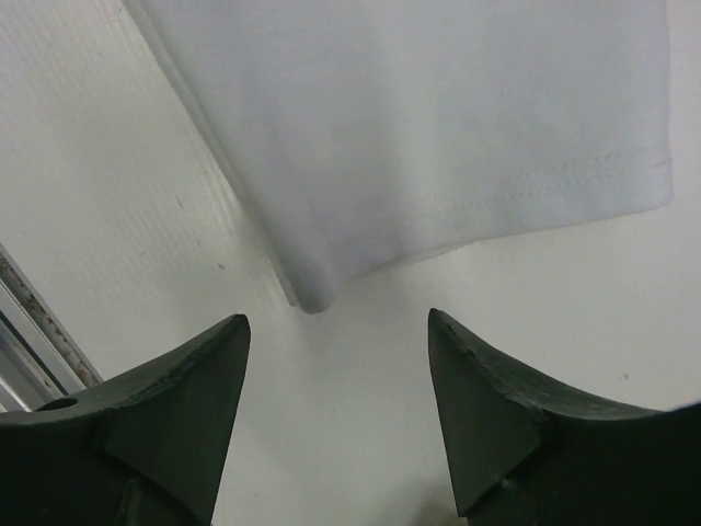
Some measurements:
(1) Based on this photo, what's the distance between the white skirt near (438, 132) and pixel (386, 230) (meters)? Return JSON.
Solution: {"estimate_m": 0.042}
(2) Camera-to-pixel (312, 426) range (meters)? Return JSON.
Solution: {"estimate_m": 0.217}
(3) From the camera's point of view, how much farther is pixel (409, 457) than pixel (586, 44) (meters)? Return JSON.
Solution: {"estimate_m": 0.082}
